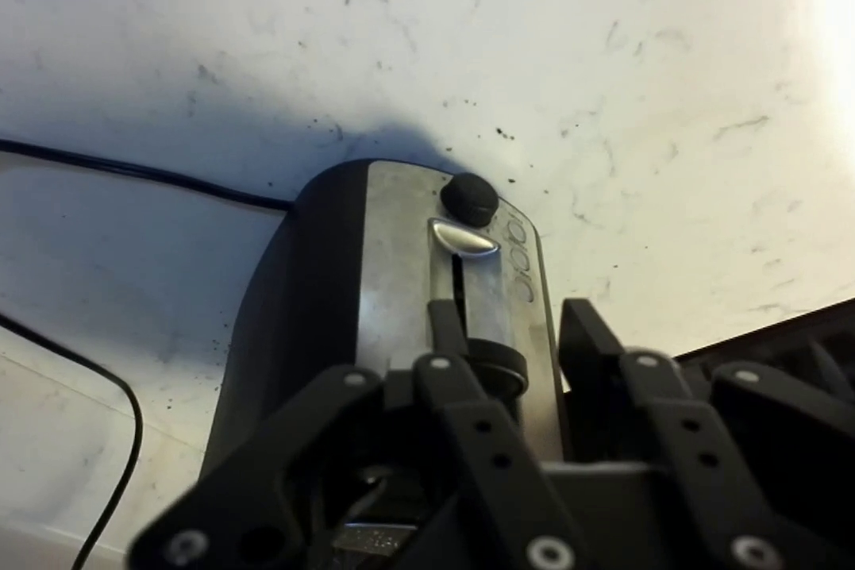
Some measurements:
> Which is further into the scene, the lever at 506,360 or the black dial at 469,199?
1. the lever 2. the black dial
2
